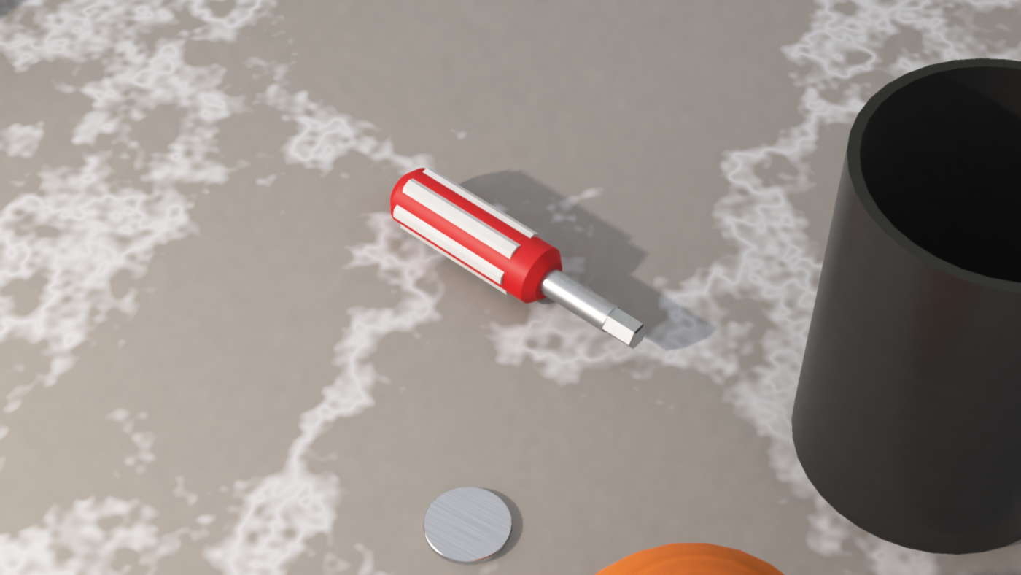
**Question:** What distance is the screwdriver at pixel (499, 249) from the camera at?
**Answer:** 20.7 in

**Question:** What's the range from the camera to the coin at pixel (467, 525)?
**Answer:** 19.0 in

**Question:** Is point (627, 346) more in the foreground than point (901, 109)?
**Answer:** No

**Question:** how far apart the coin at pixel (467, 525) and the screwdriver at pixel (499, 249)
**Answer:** 3.4 in

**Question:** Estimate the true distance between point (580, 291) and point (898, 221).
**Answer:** 3.6 in

